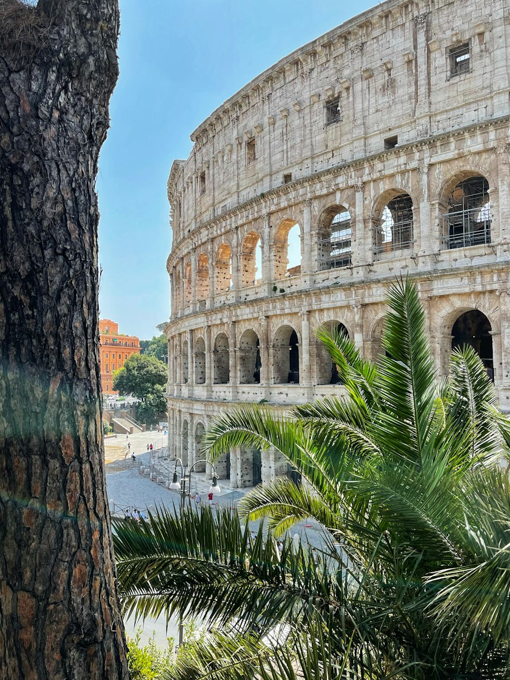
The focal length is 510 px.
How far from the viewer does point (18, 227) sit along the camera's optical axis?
2769mm

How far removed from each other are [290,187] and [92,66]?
17297 mm

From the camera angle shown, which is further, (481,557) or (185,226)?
(185,226)

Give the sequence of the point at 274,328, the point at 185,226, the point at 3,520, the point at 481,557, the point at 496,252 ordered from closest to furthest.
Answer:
the point at 3,520 → the point at 481,557 → the point at 496,252 → the point at 274,328 → the point at 185,226

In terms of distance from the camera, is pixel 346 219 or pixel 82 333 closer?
pixel 82 333

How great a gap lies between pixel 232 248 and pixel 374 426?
61.9ft

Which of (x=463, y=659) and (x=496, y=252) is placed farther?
(x=496, y=252)

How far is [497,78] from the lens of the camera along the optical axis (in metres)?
15.3

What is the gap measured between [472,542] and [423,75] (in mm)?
17246

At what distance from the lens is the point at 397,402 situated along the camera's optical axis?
4363 mm

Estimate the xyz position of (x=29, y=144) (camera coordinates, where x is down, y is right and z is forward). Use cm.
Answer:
(-108, -125, 282)

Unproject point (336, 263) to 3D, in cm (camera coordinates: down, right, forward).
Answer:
(-328, 351, 2195)

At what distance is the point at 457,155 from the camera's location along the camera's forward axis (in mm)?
15815

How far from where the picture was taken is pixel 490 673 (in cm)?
343

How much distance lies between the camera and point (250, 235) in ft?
72.5

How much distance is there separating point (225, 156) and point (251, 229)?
15.1 ft

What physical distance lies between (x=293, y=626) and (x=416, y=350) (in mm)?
2406

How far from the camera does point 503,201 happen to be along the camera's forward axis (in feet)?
48.9

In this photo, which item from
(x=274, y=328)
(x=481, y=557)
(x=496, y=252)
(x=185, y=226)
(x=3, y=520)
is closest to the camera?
(x=3, y=520)

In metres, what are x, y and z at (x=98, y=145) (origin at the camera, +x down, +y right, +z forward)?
(-1.22, -0.98, 3.19)

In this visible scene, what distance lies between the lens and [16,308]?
2.72 metres

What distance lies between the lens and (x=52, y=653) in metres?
2.66

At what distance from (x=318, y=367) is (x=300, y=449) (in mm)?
13975
